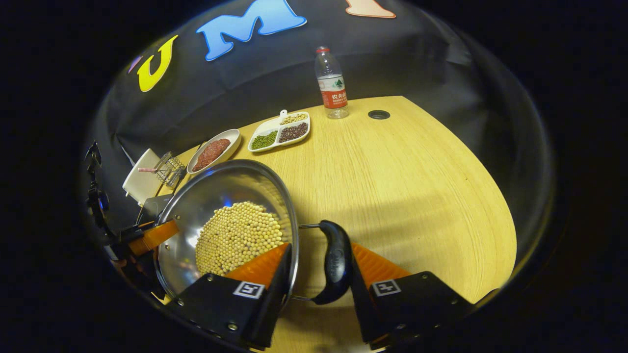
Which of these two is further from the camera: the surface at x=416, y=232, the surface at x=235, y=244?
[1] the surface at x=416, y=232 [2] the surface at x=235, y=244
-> [2]
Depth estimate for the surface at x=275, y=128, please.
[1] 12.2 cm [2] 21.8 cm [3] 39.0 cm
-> [3]
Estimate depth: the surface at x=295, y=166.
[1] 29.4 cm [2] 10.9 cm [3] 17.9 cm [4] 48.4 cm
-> [1]
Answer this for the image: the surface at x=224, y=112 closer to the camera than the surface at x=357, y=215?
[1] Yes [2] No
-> [2]
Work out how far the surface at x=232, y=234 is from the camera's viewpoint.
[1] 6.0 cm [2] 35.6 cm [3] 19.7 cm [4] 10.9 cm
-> [3]
